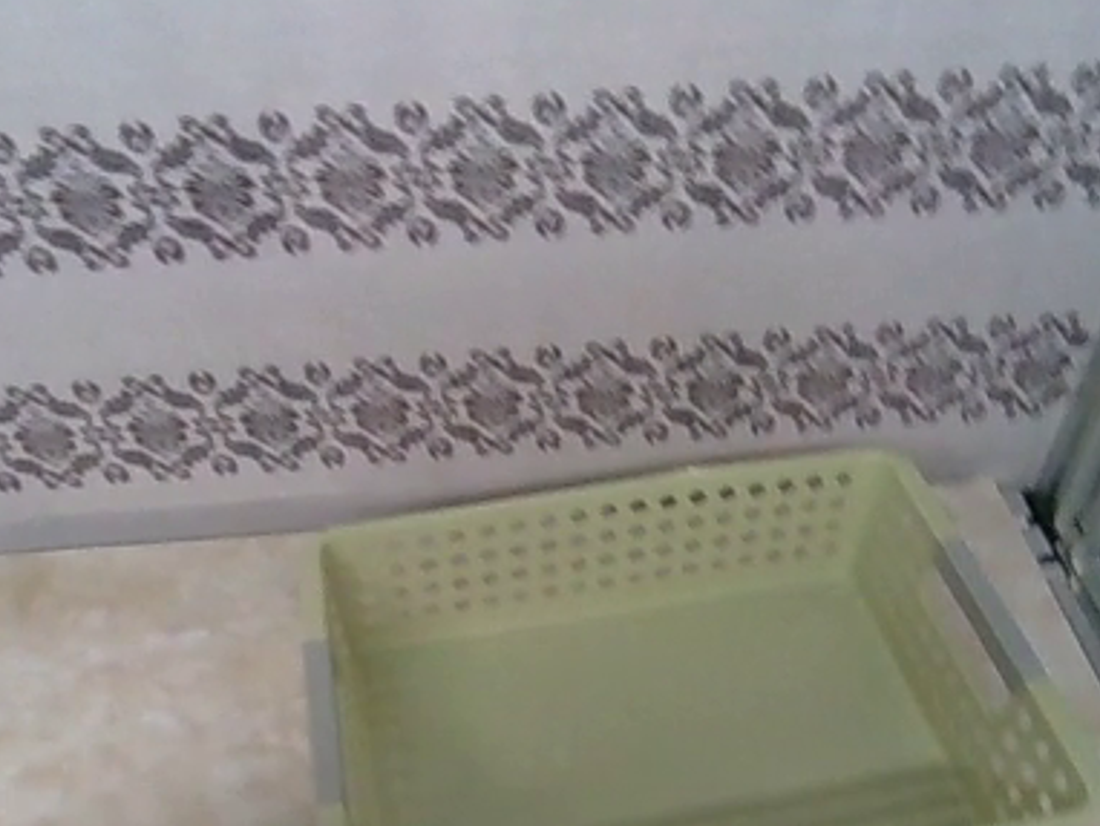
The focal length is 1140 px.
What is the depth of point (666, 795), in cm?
51.7
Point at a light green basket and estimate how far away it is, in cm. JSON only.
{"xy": [692, 712], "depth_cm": 54.7}
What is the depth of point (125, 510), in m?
0.639
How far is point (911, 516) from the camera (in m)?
0.535
